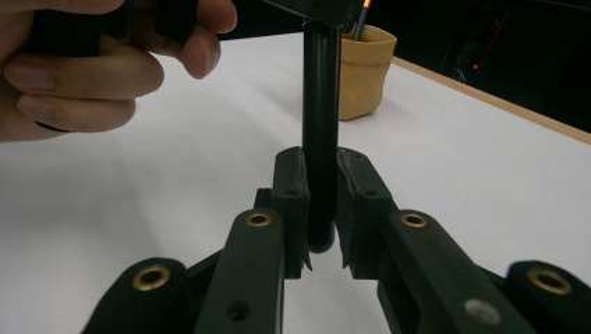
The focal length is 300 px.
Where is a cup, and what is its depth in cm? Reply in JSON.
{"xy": [368, 52], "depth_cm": 26.4}
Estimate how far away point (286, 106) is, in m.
0.315
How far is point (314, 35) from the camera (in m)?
0.078
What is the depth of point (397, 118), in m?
0.319
